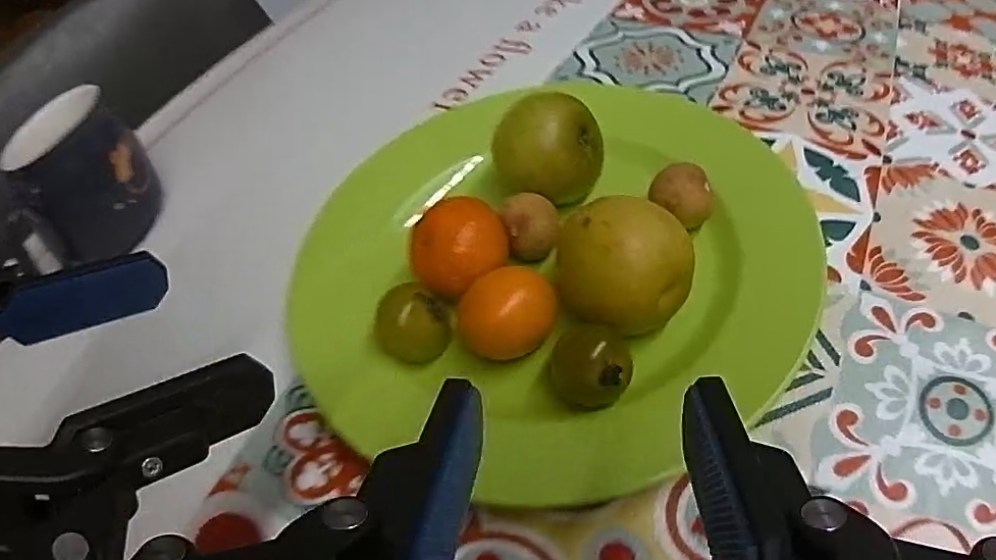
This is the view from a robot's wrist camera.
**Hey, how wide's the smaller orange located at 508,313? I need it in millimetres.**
About 36 mm across.

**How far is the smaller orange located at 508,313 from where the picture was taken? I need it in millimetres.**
Looks like 214 mm.

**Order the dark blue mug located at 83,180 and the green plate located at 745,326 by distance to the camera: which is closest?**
It's the green plate.

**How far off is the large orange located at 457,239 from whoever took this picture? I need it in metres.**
The depth is 0.231 m.

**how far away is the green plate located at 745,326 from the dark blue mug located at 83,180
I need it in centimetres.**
Estimated: 33.5 cm.

